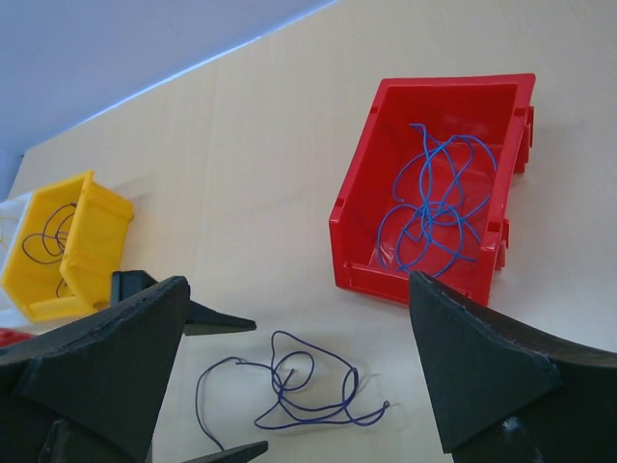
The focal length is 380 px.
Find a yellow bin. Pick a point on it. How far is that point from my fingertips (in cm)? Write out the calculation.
Where the fingertips would meet: pixel (297, 283), depth ≈ 14.9 cm
Yellow bin: pixel (43, 293), depth ≈ 50.3 cm
Forward = object depth - fingertip depth = 50.3 - 14.9 = 35.4 cm
Right of the fingertips ≈ -35.1 cm
Down from the fingertips ≈ 6.0 cm
Total distance = sqrt(forward^2 + right^2 + down^2) = sqrt(35.4^2 + (-35.1)^2 + 6.0^2) = 50.2 cm
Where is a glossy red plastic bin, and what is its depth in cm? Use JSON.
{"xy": [489, 108], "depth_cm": 29.9}
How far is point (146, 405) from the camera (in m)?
0.111
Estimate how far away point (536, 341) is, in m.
0.079
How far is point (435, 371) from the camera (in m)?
0.118
